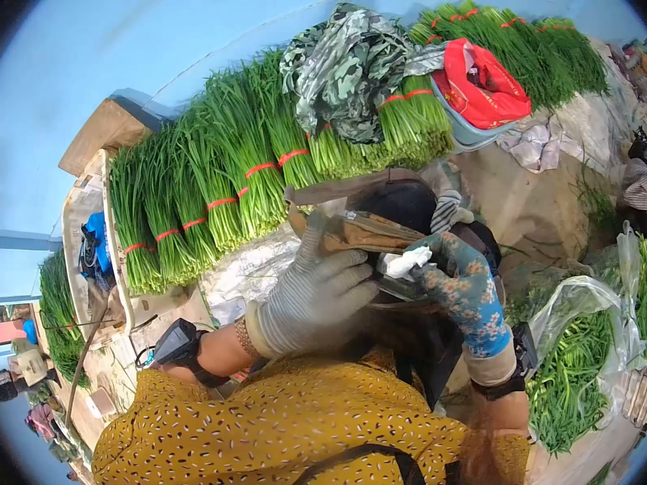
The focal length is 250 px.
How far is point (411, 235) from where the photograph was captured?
0.279 meters

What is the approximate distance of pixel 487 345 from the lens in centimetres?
19.2

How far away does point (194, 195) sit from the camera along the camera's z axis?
0.664 m

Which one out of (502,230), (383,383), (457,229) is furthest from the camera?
(502,230)

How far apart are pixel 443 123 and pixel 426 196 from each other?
29.1cm

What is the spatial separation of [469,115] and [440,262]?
49.8 cm

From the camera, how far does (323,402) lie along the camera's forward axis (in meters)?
0.174

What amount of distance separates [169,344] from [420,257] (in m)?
0.294

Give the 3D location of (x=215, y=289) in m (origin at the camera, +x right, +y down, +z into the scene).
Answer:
(-0.399, 0.172, 0.850)

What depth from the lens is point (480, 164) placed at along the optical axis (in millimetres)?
751

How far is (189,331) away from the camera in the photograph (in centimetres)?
25.1

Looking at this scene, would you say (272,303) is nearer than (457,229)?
Yes

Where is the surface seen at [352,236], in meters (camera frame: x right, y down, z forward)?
(0.032, -0.007, 0.276)

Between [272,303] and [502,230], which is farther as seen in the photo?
[502,230]

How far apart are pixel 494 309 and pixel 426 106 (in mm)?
510

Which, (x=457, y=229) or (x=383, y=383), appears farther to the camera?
(x=457, y=229)

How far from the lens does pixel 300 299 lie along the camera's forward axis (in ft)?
0.800

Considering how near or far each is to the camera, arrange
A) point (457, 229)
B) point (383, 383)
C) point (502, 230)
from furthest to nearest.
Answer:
1. point (502, 230)
2. point (457, 229)
3. point (383, 383)

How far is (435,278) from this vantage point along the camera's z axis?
21.1cm

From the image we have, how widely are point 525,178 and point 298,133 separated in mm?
871

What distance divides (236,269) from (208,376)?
0.600 meters

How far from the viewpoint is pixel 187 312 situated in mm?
872

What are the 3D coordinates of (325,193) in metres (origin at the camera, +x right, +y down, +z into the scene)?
(0.002, -0.067, 0.338)
